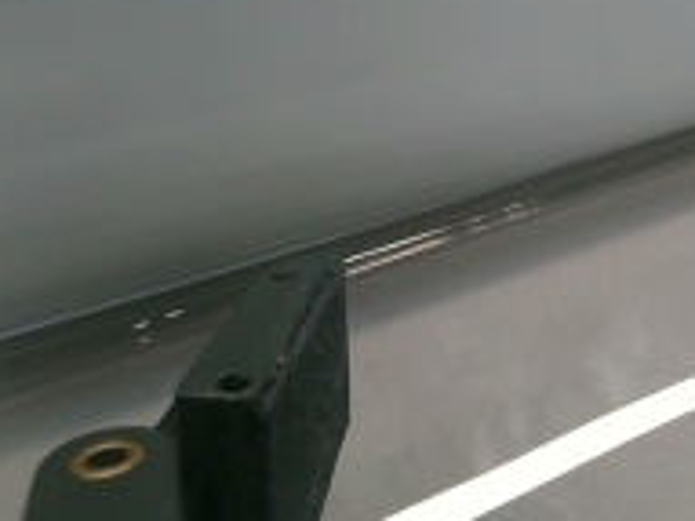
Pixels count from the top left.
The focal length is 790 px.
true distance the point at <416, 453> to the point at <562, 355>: 0.040 m.
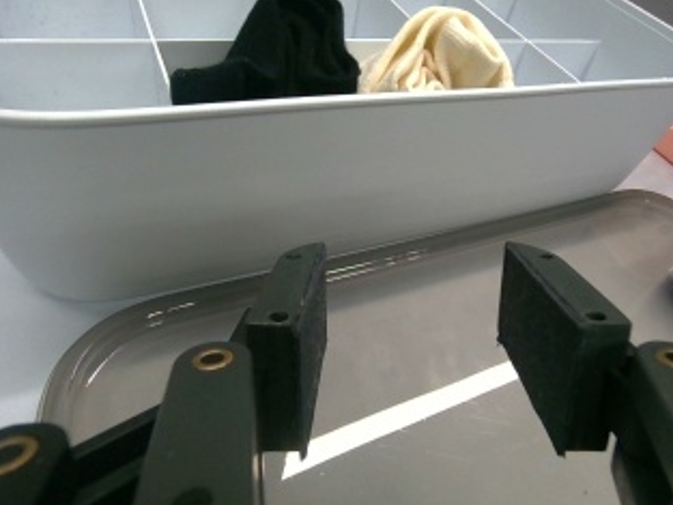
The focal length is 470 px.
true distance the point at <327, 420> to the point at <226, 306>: 0.054 m.
